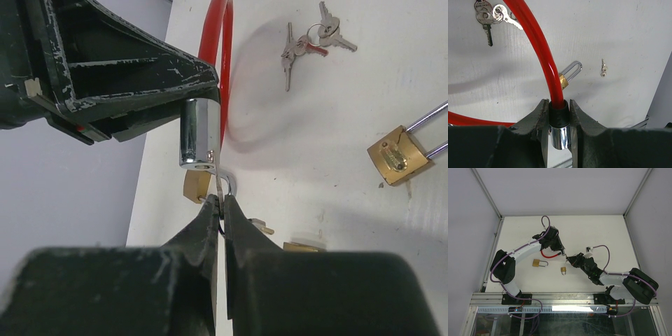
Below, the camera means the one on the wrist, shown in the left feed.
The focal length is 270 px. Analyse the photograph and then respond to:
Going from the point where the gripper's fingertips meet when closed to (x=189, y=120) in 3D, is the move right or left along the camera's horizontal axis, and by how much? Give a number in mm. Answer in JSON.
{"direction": "left", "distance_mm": 20}

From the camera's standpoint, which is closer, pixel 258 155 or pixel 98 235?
pixel 258 155

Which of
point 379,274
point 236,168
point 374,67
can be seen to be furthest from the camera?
point 236,168

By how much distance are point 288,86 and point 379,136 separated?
0.114 m

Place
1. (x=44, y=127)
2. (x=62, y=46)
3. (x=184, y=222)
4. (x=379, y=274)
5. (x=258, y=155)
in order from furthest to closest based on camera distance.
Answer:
(x=44, y=127), (x=184, y=222), (x=258, y=155), (x=62, y=46), (x=379, y=274)

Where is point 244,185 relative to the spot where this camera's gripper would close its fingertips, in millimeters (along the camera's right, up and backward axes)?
(24, 0, -160)

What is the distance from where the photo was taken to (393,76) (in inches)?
7.42

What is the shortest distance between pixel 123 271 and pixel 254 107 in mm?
304

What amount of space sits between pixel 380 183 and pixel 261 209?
0.397 feet

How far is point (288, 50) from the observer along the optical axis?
0.281 meters

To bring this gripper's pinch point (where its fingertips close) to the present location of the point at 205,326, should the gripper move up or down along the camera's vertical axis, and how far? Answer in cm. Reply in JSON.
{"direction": "down", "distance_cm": 2.2}

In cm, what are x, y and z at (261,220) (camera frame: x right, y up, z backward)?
(3.7, -5.1, -27.5)

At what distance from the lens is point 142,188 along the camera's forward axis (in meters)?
0.633

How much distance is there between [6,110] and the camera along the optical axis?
15.8 cm

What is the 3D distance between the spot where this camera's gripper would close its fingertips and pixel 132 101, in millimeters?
74

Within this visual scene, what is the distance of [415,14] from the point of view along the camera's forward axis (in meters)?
0.184

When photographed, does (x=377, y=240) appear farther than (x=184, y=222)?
No

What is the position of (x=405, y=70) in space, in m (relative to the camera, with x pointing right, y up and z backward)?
(0.122, 0.067, -0.183)

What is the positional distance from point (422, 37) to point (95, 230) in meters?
0.755

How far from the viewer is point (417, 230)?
160mm

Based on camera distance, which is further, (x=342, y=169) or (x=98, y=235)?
(x=98, y=235)

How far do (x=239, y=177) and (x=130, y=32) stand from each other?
19.9 centimetres

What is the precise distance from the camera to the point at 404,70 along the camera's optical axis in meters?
0.183

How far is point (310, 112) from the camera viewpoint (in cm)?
24.7

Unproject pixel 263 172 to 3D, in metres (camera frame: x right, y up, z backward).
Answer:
(0.040, -0.003, -0.286)

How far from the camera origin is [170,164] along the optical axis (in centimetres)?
51.2

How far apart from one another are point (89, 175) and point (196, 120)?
0.631 meters
